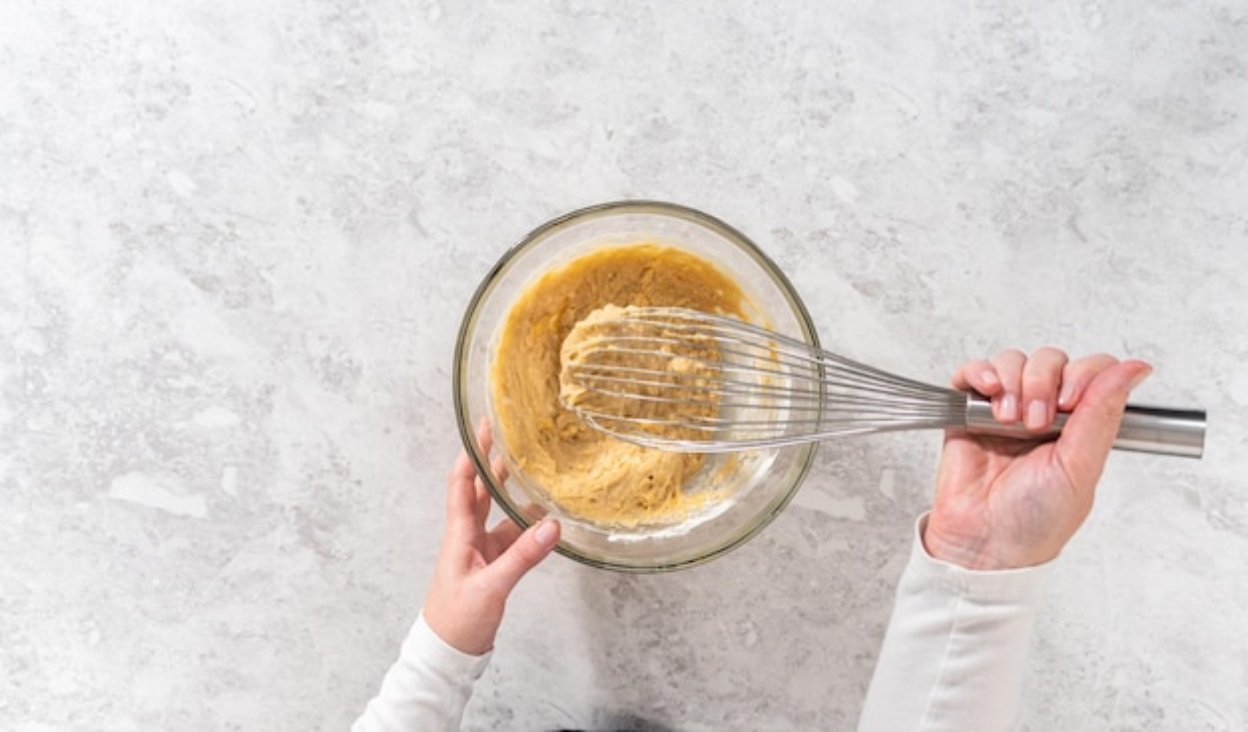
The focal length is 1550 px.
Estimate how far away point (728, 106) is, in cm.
94.6
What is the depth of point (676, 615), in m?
0.956
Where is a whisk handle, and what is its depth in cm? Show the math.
Location: (1129, 433)
Edge pixels: (967, 419), (1203, 433)
Span in pixels = √((1203 − 967)² + (433 − 419)²) = 236 px
Real span ≈ 11.4 cm
Depth = focal length × real span ÷ span in pixels = 1550 × 11.4 ÷ 236 = 74.9 cm
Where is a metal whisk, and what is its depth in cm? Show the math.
Location: (776, 391)
Edge pixels: (567, 367), (1201, 439)
Span in pixels = √((1201 − 567)² + (439 − 367)²) = 638 px
Real span ≈ 36.3 cm
Depth = focal length × real span ÷ span in pixels = 1550 × 36.3 ÷ 638 = 88.2 cm
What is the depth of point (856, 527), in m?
0.950
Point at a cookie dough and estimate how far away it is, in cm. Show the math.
Location: (563, 433)
Edge pixels: (579, 517), (617, 246)
Span in pixels = √((617 − 579)² + (517 − 246)²) = 274 px
Real span ≈ 16.0 cm
Depth = focal length × real span ÷ span in pixels = 1550 × 16.0 ÷ 274 = 90.5 cm
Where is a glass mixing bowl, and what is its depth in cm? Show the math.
Location: (738, 477)
Edge pixels: (579, 210), (690, 565)
Span in pixels = √((690 − 579)² + (565 − 210)²) = 372 px
Real span ≈ 21.6 cm
Depth = focal length × real span ÷ span in pixels = 1550 × 21.6 ÷ 372 = 90.0 cm
